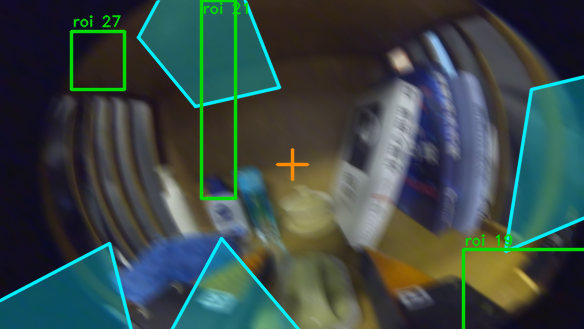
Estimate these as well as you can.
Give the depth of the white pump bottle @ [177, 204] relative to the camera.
Somewhere near 29.0 centimetres.
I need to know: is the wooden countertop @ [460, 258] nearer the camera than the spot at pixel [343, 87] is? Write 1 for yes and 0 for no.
1
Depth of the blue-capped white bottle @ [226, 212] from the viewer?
It's about 29.5 centimetres away.
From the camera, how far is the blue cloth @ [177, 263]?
Around 15.4 centimetres.
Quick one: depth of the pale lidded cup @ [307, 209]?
25.6 centimetres, roughly.
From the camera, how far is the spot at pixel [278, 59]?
The spot at pixel [278, 59] sits about 32.9 centimetres away.
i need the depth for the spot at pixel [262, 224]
About 28.4 centimetres.
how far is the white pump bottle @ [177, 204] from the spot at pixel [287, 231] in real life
They're about 21.3 centimetres apart.
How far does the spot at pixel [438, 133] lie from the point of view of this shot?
Looks like 17.1 centimetres.
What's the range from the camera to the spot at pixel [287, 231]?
Approximately 30.4 centimetres.
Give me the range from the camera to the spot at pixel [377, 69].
That's 33.5 centimetres.
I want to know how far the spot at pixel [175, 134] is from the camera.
That's 34.8 centimetres.
